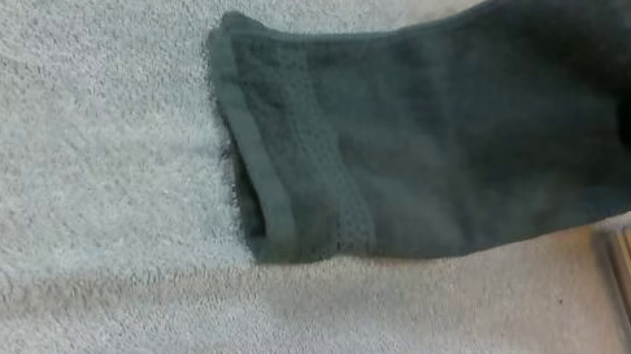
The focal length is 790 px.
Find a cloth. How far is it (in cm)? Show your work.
Position in the image: (455, 135)
Edges: (433, 23), (462, 253)
Apparent size = sqrt((462 - 433)^2 + (253 - 23)^2) = 232 px
Physical size: about 13.2 cm
Distance = focal length * physical size / apparent size = 790 * 13.2 / 232 = 44.9 cm
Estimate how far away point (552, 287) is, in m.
0.526
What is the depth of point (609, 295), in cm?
57.1
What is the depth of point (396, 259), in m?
0.432
